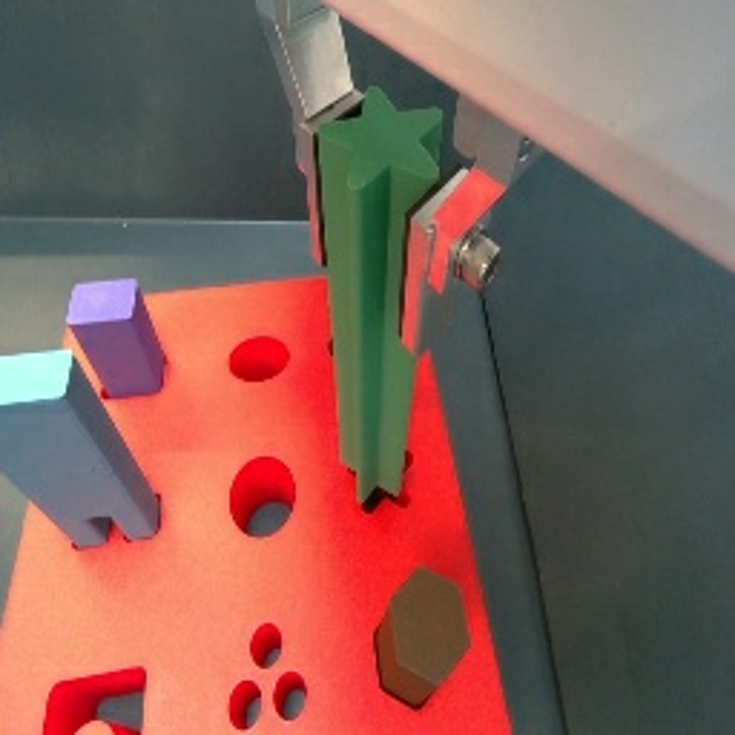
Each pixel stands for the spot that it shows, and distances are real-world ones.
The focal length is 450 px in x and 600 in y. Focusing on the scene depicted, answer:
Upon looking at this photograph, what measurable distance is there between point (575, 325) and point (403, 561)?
173mm

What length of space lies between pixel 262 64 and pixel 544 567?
13.07 inches

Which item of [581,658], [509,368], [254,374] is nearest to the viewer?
[581,658]

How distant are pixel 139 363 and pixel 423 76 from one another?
0.257 m

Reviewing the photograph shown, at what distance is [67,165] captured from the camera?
371mm

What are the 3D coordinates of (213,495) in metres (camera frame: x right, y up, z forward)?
(-0.078, -0.052, 0.240)

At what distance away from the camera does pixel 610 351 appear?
0.921 feet

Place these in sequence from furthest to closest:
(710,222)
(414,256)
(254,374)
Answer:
(254,374), (414,256), (710,222)

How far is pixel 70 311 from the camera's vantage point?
226 mm

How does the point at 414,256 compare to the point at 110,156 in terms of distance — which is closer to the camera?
the point at 414,256

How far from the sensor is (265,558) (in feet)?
0.747

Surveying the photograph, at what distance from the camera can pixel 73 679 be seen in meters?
0.201

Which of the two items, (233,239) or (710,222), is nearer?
(710,222)

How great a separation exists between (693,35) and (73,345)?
1.025 ft

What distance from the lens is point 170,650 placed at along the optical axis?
0.679 feet

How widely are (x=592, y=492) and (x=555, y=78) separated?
0.242 m

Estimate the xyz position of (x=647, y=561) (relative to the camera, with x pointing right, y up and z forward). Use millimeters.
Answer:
(152, -77, 234)

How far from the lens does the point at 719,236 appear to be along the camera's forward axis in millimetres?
63

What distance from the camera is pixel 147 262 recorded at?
1.231 ft

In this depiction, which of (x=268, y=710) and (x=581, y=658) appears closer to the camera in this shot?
(x=268, y=710)

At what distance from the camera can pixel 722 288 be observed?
0.246 m

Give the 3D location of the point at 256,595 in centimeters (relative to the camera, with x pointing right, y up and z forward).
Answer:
(-5.0, -8.4, 22.0)

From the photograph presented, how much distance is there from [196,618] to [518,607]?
18.6cm
